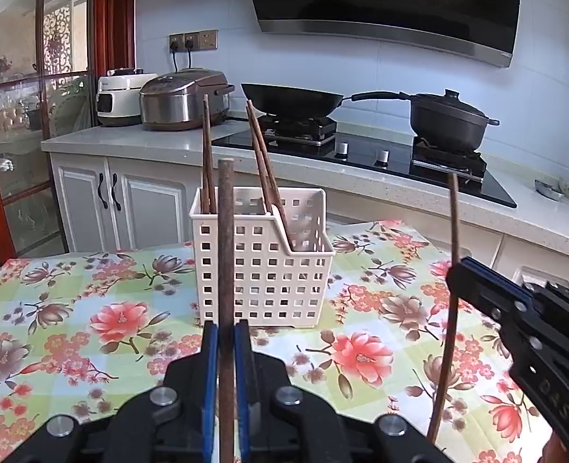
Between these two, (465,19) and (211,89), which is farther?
(211,89)

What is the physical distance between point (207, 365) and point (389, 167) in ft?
2.468

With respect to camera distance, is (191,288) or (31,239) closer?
(191,288)

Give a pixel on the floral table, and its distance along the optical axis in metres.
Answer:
(55,327), 0.333 metres

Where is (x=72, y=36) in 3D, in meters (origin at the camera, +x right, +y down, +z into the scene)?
(-0.954, -0.969, 1.158)

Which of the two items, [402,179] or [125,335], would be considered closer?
[125,335]

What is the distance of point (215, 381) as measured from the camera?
0.084 meters

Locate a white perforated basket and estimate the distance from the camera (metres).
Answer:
(263,267), 0.343 metres

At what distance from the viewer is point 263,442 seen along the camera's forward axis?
67 mm

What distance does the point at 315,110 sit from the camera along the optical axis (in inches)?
35.26

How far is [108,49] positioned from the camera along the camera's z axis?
1319mm

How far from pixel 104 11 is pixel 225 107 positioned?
0.883 meters

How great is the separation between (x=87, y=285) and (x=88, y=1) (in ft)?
5.129

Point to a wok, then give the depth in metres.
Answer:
[290,96], 0.854 metres

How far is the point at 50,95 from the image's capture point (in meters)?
1.152

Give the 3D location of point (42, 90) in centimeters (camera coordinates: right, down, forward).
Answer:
(-103.3, -65.7, 109.5)

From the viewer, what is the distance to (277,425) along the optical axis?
7.3cm

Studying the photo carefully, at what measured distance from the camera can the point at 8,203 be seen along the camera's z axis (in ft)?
3.465

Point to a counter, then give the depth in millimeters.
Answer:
(390, 188), 662 millimeters

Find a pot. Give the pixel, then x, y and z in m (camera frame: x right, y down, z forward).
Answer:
(449, 117), at (0.430, -0.288, 0.746)

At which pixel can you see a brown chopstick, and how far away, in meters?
(226, 245), 0.122 meters

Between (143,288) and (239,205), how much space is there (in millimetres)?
186

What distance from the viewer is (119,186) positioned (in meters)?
0.976
